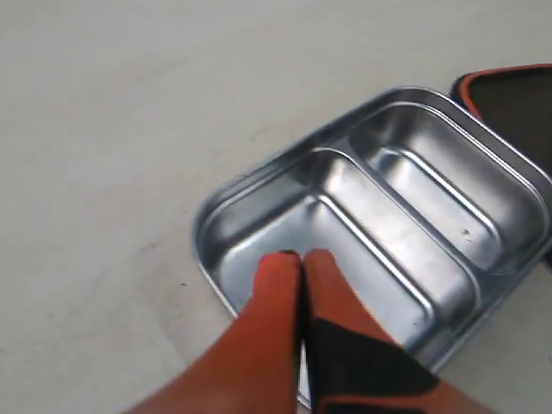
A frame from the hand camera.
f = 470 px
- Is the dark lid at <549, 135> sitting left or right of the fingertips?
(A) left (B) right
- (B) right
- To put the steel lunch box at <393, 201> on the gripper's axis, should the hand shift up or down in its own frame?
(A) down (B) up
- (A) down
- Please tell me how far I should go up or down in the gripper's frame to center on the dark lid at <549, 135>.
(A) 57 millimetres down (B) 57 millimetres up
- (A) 57 millimetres down
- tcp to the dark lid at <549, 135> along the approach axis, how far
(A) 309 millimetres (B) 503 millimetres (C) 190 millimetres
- (A) 309 millimetres
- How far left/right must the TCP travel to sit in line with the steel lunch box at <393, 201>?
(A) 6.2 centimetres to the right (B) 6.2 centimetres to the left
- (A) 6.2 centimetres to the right
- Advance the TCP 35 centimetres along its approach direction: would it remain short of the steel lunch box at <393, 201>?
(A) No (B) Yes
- (A) No
